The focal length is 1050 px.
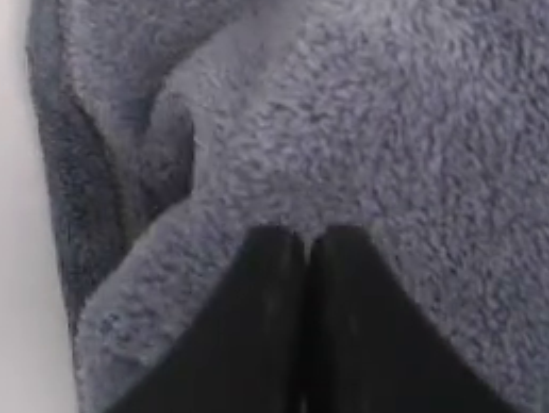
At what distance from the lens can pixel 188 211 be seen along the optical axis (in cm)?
19.2

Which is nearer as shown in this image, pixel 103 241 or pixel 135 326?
pixel 135 326

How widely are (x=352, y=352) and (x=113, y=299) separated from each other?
0.126 meters

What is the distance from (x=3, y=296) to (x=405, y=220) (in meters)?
0.141

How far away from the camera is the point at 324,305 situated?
9.9 cm

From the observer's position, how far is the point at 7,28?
261 millimetres

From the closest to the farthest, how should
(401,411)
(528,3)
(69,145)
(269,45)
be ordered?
(401,411) < (528,3) < (269,45) < (69,145)

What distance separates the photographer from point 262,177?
17.8cm

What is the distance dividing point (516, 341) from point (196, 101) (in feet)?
0.233

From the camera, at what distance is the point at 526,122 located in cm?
16.9

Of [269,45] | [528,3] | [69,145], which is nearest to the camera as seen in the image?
[528,3]

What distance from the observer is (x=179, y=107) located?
8.45 inches

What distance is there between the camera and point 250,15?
0.207 meters

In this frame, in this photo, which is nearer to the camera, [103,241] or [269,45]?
[269,45]

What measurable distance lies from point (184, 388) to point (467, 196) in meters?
0.099

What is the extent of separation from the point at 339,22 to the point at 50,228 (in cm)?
12.9

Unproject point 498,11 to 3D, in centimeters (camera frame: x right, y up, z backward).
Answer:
(3.6, 3.1, -16.5)

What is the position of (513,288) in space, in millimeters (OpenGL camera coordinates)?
(40, -13, -177)

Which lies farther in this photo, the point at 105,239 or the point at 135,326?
the point at 105,239

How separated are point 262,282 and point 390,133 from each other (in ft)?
0.246

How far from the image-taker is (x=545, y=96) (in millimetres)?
167

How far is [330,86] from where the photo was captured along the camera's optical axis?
0.172 meters

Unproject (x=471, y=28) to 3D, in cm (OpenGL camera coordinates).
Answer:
(3.2, 2.9, -16.7)
